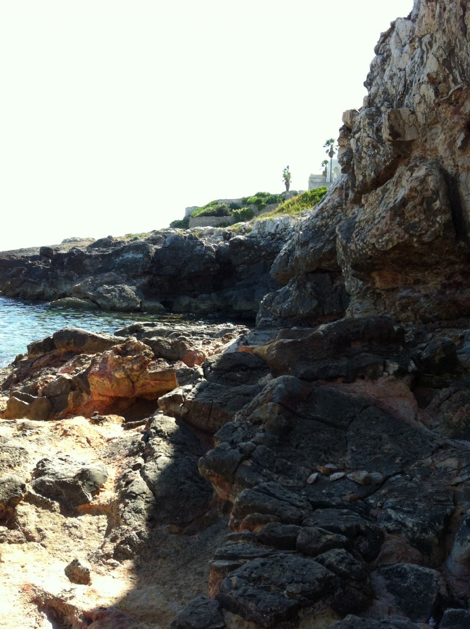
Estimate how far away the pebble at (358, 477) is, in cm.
515.6
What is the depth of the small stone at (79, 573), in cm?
507.4
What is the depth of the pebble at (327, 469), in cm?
541.4
